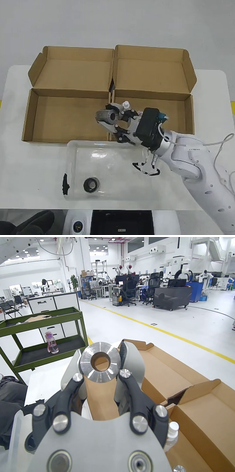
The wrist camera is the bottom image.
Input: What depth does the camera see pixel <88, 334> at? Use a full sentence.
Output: Along the camera's viewing axis, pixel <88, 334> is 224.0 cm out.
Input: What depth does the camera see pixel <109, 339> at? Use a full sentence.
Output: Along the camera's viewing axis, pixel <109, 339> is 200.1 cm out.
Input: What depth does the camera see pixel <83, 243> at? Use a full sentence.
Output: Along the camera's viewing axis, pixel <83, 243> is 472.9 cm out.
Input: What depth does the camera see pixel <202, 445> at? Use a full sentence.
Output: Along the camera's viewing axis, pixel <202, 445> is 25.1 cm out.
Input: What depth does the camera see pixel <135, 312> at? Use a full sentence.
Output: Along the camera's viewing axis, pixel <135, 312> is 341.3 cm out.
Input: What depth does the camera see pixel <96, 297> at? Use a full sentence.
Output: Along the camera's viewing axis, pixel <96, 297> is 576.8 cm out.
